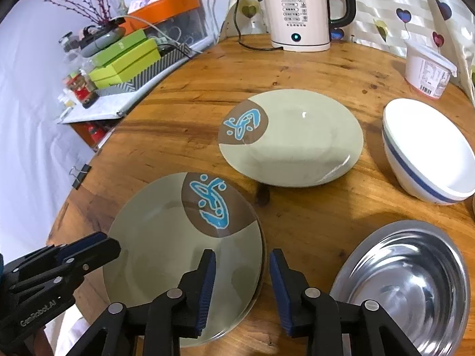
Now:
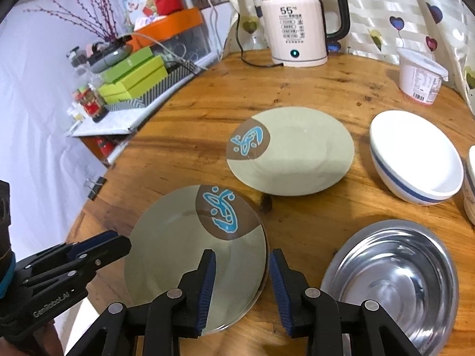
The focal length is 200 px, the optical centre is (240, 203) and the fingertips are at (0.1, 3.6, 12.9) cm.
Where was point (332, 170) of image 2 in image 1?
[339, 159]
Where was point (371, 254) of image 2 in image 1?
[382, 258]
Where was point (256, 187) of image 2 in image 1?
[251, 176]
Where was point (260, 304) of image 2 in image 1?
[255, 313]
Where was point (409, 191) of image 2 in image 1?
[426, 188]
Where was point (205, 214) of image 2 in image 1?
[192, 206]
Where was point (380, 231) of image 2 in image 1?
[394, 233]
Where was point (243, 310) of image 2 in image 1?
[237, 318]
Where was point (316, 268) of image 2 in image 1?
[318, 270]
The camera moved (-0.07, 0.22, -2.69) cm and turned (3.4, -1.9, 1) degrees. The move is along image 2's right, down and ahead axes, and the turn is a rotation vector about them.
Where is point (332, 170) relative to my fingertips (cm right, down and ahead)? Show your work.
Match in image 1: (339, 159)
Lens distortion: too large to triangulate
Depth ≈ 18.8 cm
Right of the camera ≈ 9.4 cm
Down from the camera ≈ -3.4 cm
Offset = (right, down, depth) − fingertips = (9.4, -3.4, 18.8) − (0.1, 3.6, 12.9) = (9.3, -7.0, 5.9) cm
Between the fingers? no
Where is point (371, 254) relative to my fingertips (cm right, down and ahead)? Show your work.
Match in image 1: (382, 258)
Lens distortion: too large to triangulate
Depth ≈ 13.1 cm
Right of the camera ≈ 10.4 cm
Down from the camera ≈ 4.1 cm
Offset = (right, down, depth) − fingertips = (10.4, 4.1, 13.1) − (0.1, 3.6, 12.9) = (10.3, 0.5, 0.2) cm
Between the fingers? no
